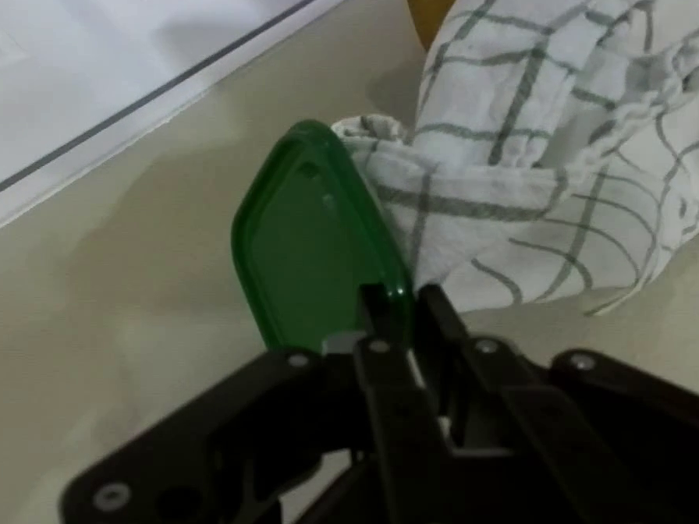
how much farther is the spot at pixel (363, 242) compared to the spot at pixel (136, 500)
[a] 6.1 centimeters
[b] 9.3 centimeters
b
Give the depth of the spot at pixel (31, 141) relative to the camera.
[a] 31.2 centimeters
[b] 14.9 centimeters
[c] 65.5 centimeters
c
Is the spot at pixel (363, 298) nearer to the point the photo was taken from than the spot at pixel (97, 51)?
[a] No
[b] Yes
b
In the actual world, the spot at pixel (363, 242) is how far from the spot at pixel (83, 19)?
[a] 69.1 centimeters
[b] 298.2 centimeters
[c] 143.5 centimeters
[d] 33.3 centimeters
a
